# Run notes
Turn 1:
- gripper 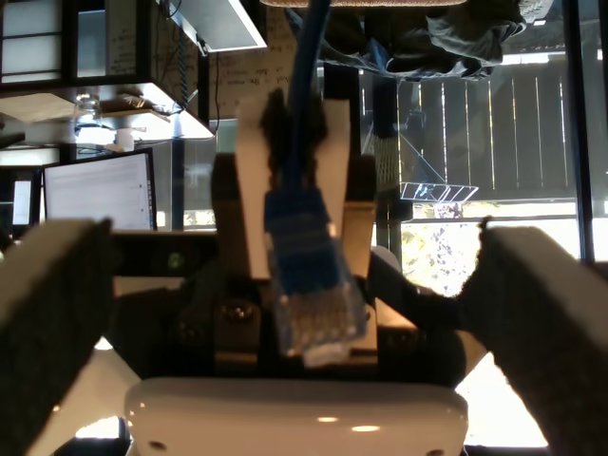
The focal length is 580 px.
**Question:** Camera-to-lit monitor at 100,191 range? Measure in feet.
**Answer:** I'd estimate 7.5 feet.

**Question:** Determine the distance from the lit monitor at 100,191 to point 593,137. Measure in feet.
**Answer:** It comes to 7.0 feet.

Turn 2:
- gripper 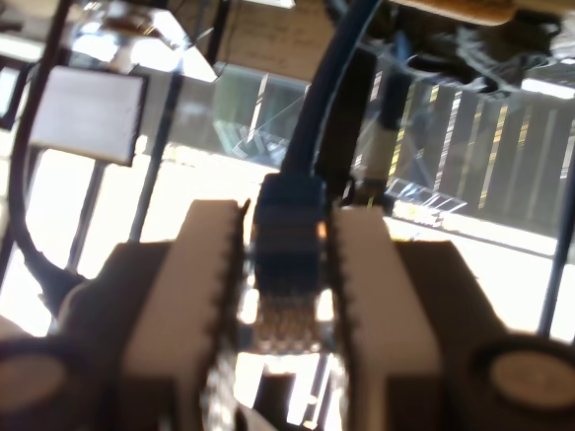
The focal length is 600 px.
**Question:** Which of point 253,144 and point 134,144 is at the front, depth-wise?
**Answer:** Point 134,144 is in front.

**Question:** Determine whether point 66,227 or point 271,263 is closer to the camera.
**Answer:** point 271,263

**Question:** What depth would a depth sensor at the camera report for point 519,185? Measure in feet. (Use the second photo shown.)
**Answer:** Point 519,185 sits about 9.5 feet away.

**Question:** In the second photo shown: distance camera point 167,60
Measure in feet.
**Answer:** Approximately 7.1 feet.

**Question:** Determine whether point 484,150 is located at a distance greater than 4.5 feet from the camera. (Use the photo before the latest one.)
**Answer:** Yes.

